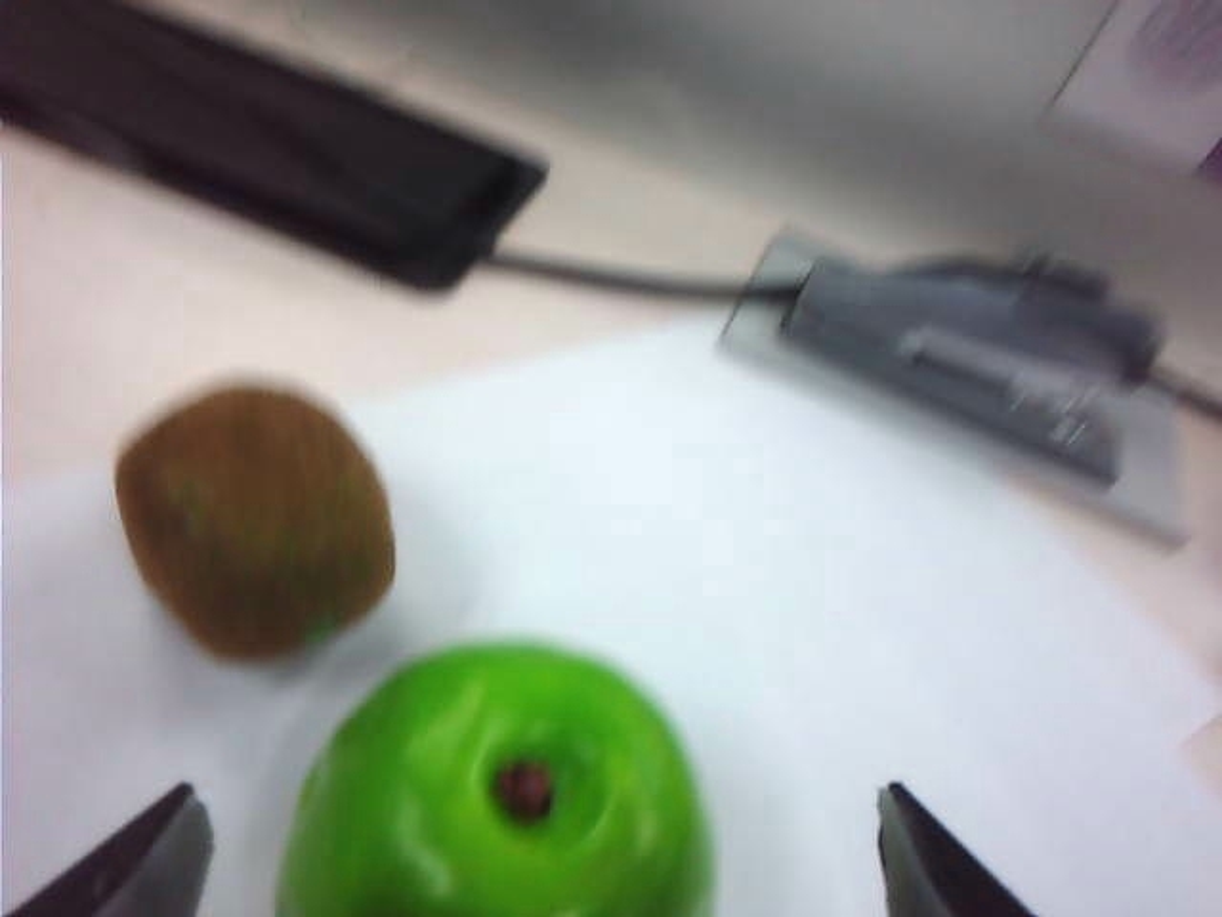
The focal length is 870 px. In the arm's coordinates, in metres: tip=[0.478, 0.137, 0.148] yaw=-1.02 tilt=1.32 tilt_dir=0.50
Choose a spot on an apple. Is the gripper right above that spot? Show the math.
Apple: pixel (499, 793)
Spot straight below the gripper: (496, 909)
Offset right in the picture ≈ -0.002 m
Offset up in the picture ≈ 0.015 m
Picture right, in the arm's axes = (cos(yaw), sin(yaw)) = (cos(-1.02), sin(-1.02)) = (0.523, -0.852)
Picture up, in the arm's axes = (-sin(yaw), cos(yaw)) = (0.852, 0.523)
Move = offset right × picture right + offset up × picture up = -0.002 × (0.523, -0.852) + 0.015 × (0.852, 0.523) = (0.012, 0.010) m
New position = tip + move = (0.478, 0.137) + (0.012, 0.010) = (0.490, 0.147) m
Length of the move = √(0.012² + 0.010²) = 0.016 m
Lined up (within 0.02 m)? 0.016 < 0.02, so yes
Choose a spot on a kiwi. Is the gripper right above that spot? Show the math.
Kiwi: pixel (252, 514)
Spot straight below the gripper: (496, 909)
Offset right in the picture ≈ -0.060 m
Offset up in the picture ≈ 0.079 m
Picture right, in the arm's axes = (cos(yaw), sin(yaw)) = (cos(-1.02), sin(-1.02)) = (0.523, -0.852)
Picture up, in the arm's axes = (-sin(yaw), cos(yaw)) = (0.852, 0.523)
Move = offset right × picture right + offset up × picture up = -0.060 × (0.523, -0.852) + 0.079 × (0.852, 0.523) = (0.036, 0.092) m
New position = tip + move = (0.478, 0.137) + (0.036, 0.092) = (0.514, 0.229) m
Length of the move = √(0.036² + 0.092²) = 0.099 m
Lined up (within 0.02 m)? 0.099 ≥ 0.02, so no
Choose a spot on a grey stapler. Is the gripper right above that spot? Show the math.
Grey stapler: pixel (991, 362)
Spot straight below the gripper: (496, 909)
Offset right in the picture ≈ 0.162 m
Offset up in the picture ≈ 0.212 m
Picture right, in the arm's axes = (cos(yaw), sin(yaw)) = (cos(-1.02), sin(-1.02)) = (0.523, -0.852)
Picture up, in the arm's axes = (-sin(yaw), cos(yaw)) = (0.852, 0.523)
Move = offset right × picture right + offset up × picture up = 0.162 × (0.523, -0.852) + 0.212 × (0.852, 0.523) = (0.265, -0.027) m
New position = tip + move = (0.478, 0.137) + (0.265, -0.027) = (0.743, 0.110) m
Length of the move = √(0.265² + (-0.027)²) = 0.266 m
Lined up (within 0.02 m)? 0.266 ≥ 0.02, so no
